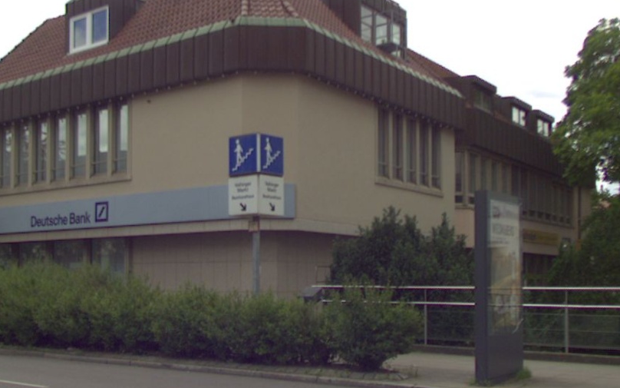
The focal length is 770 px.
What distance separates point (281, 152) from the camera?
569 inches

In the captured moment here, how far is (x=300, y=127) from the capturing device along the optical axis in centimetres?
2094

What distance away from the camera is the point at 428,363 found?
13.3m

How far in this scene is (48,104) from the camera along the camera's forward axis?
24453mm

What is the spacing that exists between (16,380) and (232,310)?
358 cm

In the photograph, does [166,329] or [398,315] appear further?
[166,329]

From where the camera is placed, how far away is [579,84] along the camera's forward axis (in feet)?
126

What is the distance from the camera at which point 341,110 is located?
22.8 m

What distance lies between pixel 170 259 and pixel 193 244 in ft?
3.22

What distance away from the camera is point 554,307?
14728 millimetres

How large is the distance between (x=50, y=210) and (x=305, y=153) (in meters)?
9.25

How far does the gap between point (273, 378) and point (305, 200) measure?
9.71m

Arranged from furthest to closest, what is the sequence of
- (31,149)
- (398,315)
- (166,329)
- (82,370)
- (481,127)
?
(481,127) > (31,149) > (166,329) > (82,370) > (398,315)

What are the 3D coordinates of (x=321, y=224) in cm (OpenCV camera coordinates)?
(29, 84, 2155)

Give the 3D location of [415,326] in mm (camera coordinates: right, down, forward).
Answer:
(1513, 1877, 11389)

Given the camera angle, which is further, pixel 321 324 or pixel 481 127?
pixel 481 127

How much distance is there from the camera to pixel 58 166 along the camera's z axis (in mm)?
25351

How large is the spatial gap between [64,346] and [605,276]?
18572mm

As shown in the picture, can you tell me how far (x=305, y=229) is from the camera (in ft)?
68.2

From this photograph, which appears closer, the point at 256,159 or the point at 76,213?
the point at 256,159

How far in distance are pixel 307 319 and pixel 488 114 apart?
26.1 m

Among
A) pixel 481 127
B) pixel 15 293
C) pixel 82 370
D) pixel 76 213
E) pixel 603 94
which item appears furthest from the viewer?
pixel 603 94

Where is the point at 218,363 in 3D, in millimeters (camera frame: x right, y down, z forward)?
(-1573, 2822, 12873)
